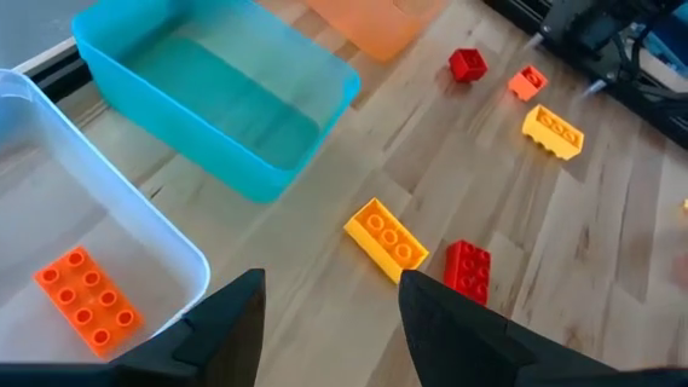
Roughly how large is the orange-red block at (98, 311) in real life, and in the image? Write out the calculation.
Physical size ≈ 6.5 cm
Edge pixels: (55, 260), (124, 341)
Size in the image = √((124 − 55)² + (341 − 260)²) = 106 px
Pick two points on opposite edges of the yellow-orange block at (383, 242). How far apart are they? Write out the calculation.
Physical size ≈ 3.6 cm
Edge pixels: (370, 255), (401, 225)
Size in the image = √((401 − 370)² + (255 − 225)²) = 43 px
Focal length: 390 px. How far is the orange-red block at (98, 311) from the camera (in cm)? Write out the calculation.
Depth = focal length × physical size ÷ size in the image = 390 × 6.5 ÷ 106 = 23.9 cm
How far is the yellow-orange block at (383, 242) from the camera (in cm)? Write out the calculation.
Depth = focal length × physical size ÷ size in the image = 390 × 3.6 ÷ 43 = 32.7 cm
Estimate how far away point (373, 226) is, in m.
0.322
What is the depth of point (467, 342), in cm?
7.2
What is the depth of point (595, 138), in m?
0.499
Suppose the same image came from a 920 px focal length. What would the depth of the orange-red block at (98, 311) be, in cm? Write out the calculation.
Depth = focal length × physical size ÷ size in the image = 920 × 6.5 ÷ 106 = 56.4 cm
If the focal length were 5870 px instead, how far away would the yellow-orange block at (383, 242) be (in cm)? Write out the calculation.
Depth = focal length × physical size ÷ size in the image = 5870 × 3.6 ÷ 43 = 491.4 cm
